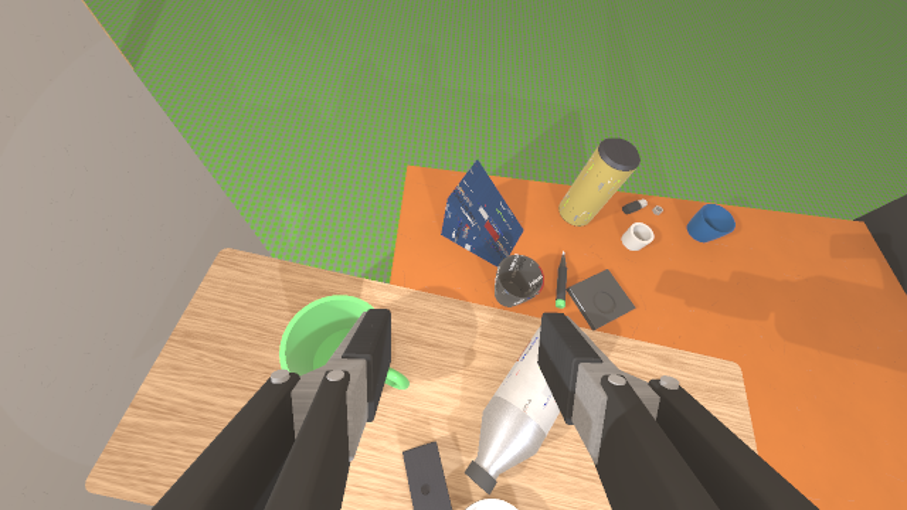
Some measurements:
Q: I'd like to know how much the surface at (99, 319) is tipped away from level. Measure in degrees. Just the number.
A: 90
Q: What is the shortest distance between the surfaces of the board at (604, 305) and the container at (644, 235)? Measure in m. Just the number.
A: 0.06
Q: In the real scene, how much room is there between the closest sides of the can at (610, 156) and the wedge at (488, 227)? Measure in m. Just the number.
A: 0.07
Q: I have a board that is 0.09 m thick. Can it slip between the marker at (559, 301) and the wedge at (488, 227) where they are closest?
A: No
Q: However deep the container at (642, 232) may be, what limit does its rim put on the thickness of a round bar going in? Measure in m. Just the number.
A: 0.03
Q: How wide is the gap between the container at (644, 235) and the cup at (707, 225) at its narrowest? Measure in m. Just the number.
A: 0.08
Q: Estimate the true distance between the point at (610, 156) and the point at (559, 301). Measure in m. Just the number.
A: 0.19
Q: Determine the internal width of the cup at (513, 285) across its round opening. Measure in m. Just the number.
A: 0.05
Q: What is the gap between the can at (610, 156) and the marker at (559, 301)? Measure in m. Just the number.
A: 0.05
